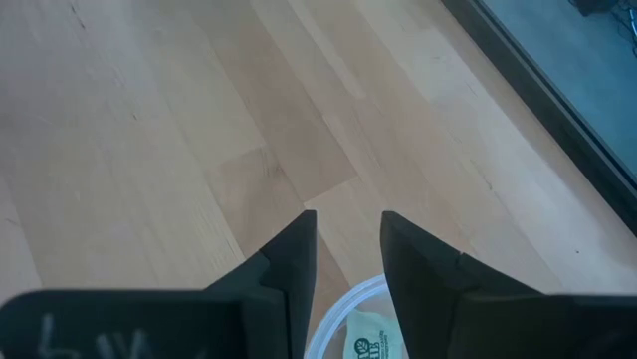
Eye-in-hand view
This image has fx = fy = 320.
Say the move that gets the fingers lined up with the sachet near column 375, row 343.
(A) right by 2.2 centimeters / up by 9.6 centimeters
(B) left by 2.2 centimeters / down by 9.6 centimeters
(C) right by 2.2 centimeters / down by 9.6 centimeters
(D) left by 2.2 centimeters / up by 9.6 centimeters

(C) right by 2.2 centimeters / down by 9.6 centimeters

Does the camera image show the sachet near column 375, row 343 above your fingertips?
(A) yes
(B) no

(B) no

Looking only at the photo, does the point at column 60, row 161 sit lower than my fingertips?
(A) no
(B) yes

(A) no

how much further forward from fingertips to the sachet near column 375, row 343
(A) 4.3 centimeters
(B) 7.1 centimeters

(A) 4.3 centimeters

